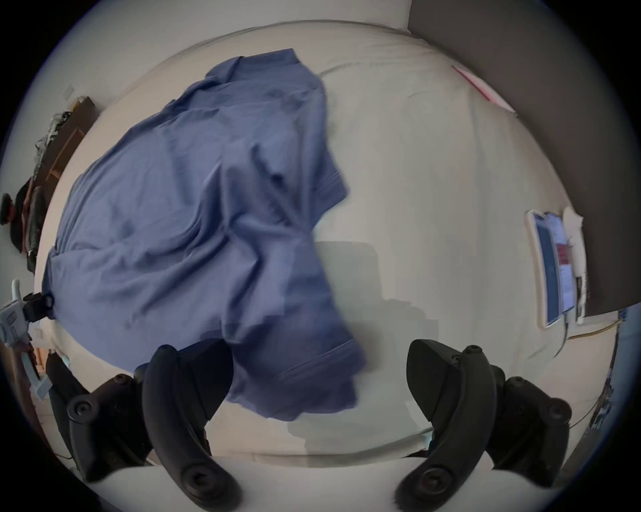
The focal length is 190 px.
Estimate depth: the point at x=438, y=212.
~14.1 cm
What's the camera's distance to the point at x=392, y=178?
~14.8 cm
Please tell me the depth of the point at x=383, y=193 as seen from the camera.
~14.5 cm
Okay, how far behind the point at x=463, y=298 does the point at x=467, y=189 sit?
~2.5 cm
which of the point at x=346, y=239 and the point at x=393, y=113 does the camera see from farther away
the point at x=393, y=113
